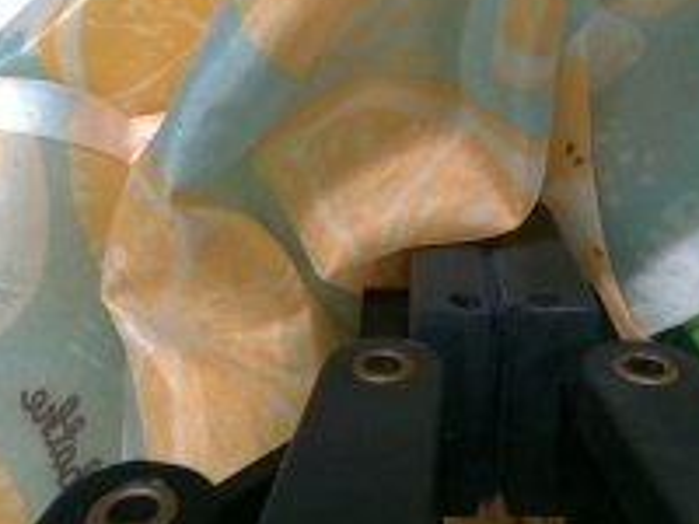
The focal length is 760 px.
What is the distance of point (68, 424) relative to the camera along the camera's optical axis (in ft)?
0.30

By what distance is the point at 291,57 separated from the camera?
76 mm

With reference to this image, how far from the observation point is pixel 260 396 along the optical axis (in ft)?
0.29

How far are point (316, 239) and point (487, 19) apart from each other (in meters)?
0.03

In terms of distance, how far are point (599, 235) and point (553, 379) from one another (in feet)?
0.07

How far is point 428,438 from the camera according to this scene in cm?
6.3

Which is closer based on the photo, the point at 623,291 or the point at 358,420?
the point at 358,420

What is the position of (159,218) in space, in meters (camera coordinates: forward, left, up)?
(0.084, 0.020, 0.005)

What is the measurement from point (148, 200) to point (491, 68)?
1.59 inches

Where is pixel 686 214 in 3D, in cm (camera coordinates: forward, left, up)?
(8.5, -4.0, 0.6)

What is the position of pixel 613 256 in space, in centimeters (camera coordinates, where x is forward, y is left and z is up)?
(8.9, -3.2, 0.1)

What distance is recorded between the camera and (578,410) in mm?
72

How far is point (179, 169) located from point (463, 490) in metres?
0.05

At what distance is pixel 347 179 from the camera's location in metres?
0.09

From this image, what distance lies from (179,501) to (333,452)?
0.042 feet

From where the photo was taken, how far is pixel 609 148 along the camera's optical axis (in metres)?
0.09

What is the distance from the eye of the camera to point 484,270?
0.09 metres

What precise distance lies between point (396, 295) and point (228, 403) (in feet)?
0.08

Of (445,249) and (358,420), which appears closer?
(358,420)

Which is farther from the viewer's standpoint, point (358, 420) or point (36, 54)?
point (36, 54)

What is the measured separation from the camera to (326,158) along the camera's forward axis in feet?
0.28
